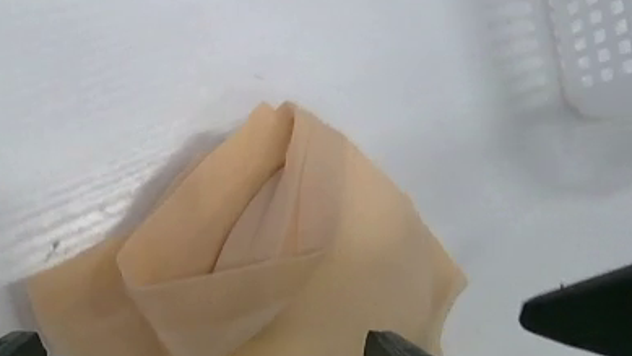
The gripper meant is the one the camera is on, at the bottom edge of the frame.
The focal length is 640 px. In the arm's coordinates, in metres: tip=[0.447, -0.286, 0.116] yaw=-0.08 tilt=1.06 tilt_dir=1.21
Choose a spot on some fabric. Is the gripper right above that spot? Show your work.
Fabric: pixel (216, 324)
Going straight down, the gripper lands at: (105, 341)
Error right in the picture ≈ 0.029 m
Error up in the picture ≈ 0.005 m
Picture right, in the arm's axes = (cos(yaw), sin(yaw)) = (cos(-0.08), sin(-0.08)) = (0.997, -0.080)
Picture up, in the arm's axes = (-sin(yaw), cos(yaw)) = (0.080, 0.997)
Move = error right × picture right + error up × picture up = 0.029 × (0.997, -0.080) + 0.005 × (0.080, 0.997) = (0.029, 0.003) m
Target = tip + move = (0.447, -0.286) + (0.029, 0.003) = (0.476, -0.283) m
Distance to move = √(0.029² + 0.003²) = 0.029 m
Lined up (within 0.02 m)? 0.029 ≥ 0.02, so no
